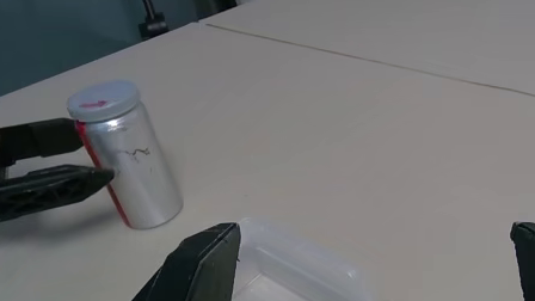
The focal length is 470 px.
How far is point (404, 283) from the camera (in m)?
0.322
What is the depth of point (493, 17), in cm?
71.8
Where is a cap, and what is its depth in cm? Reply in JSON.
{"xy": [109, 99], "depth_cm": 34.7}
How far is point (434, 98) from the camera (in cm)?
52.6
